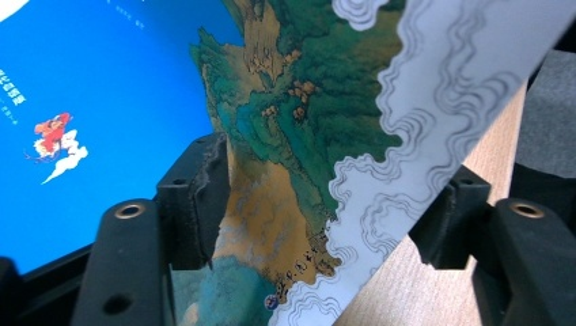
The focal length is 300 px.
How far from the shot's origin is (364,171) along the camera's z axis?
68 millimetres

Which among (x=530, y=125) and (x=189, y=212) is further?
(x=530, y=125)

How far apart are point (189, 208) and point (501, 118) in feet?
0.575

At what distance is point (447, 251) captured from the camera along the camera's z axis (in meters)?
0.078

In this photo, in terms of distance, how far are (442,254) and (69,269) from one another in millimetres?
92

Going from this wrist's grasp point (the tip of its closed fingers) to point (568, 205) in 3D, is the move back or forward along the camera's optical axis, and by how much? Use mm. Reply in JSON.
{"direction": "forward", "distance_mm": 117}

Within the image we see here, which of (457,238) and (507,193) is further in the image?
(507,193)

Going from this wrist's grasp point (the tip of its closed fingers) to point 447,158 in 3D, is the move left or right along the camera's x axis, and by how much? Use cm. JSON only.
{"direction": "right", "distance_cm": 2.6}

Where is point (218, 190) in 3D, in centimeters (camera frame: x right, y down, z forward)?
(-2.2, 0.9, 9.1)

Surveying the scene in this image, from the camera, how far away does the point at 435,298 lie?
0.121m

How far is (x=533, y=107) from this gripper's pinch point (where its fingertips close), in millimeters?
1173

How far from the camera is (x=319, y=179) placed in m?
0.080

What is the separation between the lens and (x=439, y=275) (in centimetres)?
12.5

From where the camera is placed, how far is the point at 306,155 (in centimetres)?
8.2

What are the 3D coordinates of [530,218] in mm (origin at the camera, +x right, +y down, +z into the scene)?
(56, 13, 68)

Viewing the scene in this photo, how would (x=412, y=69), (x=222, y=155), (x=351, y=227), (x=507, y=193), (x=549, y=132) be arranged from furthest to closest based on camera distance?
(x=549, y=132) > (x=507, y=193) > (x=222, y=155) > (x=351, y=227) > (x=412, y=69)

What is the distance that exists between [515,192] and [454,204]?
223mm

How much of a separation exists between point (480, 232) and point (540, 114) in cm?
116.5

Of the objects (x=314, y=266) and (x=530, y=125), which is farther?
(x=530, y=125)

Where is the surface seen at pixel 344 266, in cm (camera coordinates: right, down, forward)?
(1.5, 2.7, 7.7)

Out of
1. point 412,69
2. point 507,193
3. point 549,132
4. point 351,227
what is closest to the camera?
point 412,69

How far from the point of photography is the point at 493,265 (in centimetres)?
6.8

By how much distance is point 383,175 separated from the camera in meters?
0.066

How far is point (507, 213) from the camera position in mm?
69

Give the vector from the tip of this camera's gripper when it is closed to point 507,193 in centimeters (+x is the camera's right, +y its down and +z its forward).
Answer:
(10.2, 1.9, 3.5)
